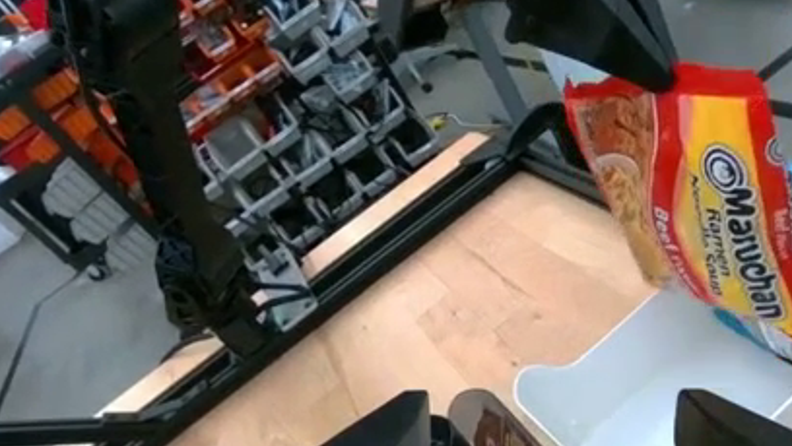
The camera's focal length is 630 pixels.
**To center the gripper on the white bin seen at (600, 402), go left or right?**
Going by the photo, right.

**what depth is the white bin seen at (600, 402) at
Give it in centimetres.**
42.0 centimetres or so.

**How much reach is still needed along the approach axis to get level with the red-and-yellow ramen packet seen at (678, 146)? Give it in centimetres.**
Approx. 19.2 centimetres.

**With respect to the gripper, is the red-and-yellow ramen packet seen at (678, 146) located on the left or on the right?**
Easy: right.

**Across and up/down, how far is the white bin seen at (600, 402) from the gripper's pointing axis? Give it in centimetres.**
It's 6.3 centimetres to the right and 15.2 centimetres down in the gripper's frame.

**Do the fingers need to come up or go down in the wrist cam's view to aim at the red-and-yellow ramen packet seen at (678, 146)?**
The answer is up.

